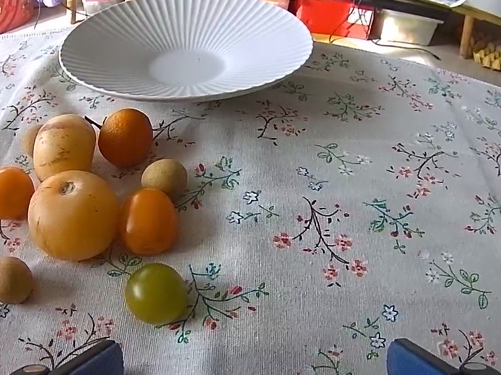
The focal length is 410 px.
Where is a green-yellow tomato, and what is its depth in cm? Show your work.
Position in the image: (154, 293)
Opposite edges: (124, 294), (188, 294)
Size in the image = 188 − 124 = 64 px
Real size ≈ 3.0 cm
Depth = focal length × real size / size in the image = 410 × 3.0 / 64 = 19.2 cm
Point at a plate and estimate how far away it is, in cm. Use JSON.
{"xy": [186, 46], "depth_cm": 34.6}
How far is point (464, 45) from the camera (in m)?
1.132
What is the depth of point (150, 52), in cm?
33.3
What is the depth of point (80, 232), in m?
0.188
